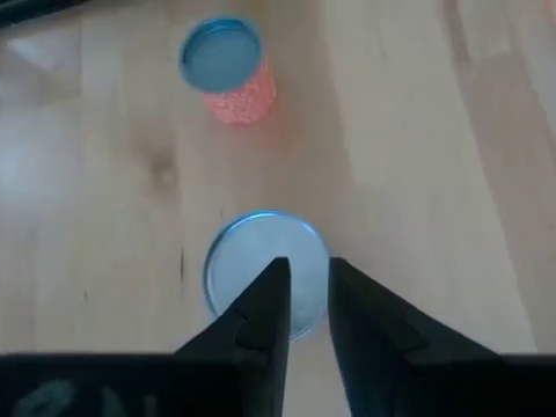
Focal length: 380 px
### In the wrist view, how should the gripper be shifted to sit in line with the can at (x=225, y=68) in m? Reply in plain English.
The horizontal and vertical correction to target the can at (x=225, y=68) is 0.048 m left and 0.053 m up.

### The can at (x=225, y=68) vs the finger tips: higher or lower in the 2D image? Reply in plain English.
The can at (x=225, y=68) is higher in the 2D image.

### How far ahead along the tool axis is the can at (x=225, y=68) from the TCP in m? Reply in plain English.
Only counting the approach direction, the can at (x=225, y=68) is forward of the fingertip plane by 0.191 m.

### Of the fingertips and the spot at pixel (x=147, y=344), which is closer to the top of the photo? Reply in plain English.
The fingertips are closer to the top edge than the spot at pixel (x=147, y=344).

